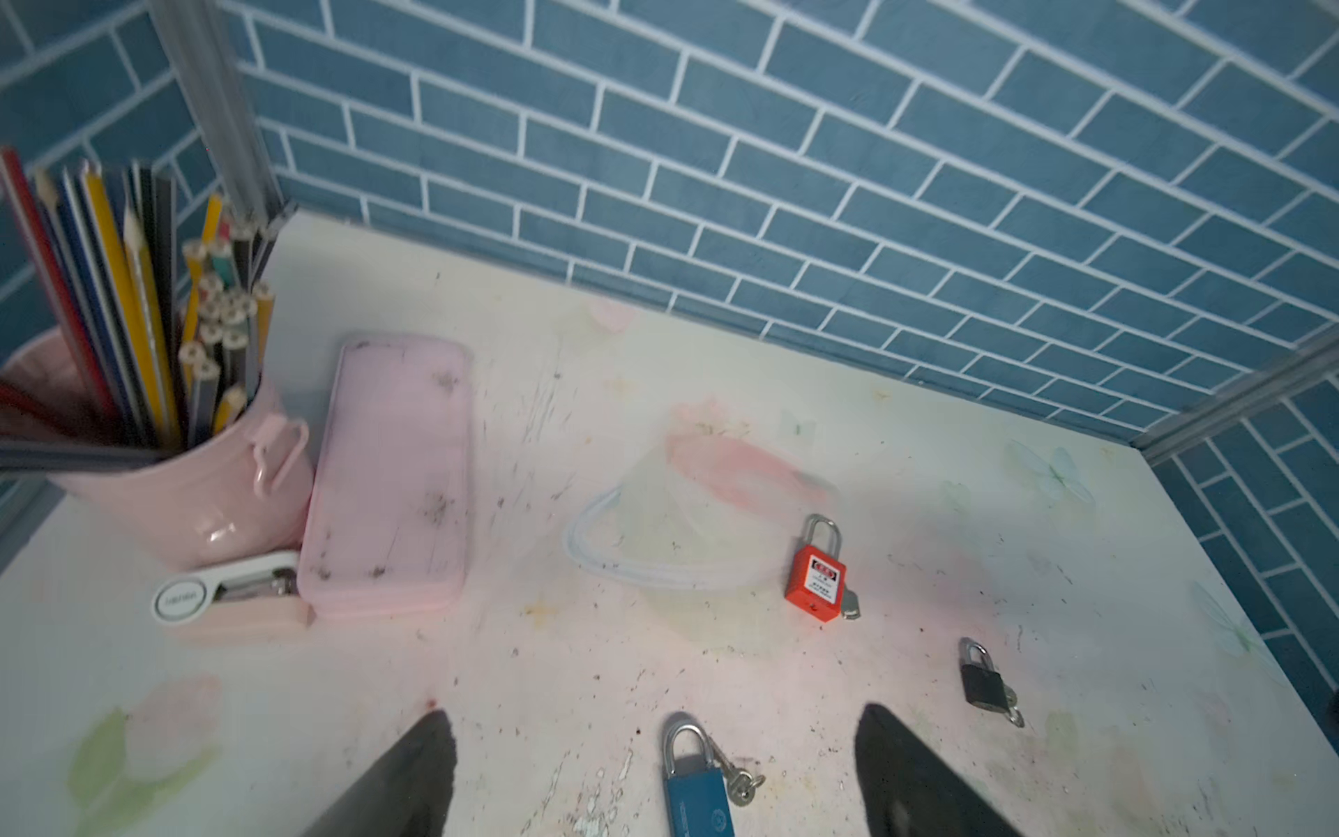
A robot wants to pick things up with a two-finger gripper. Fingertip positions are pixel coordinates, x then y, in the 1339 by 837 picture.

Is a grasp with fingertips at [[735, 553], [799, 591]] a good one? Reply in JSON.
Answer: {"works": false, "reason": "finger_hits_object"}

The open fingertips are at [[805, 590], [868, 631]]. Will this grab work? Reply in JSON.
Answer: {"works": false, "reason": "finger_hits_object"}

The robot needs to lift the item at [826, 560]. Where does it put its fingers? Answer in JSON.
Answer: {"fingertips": [[803, 637], [818, 539]]}

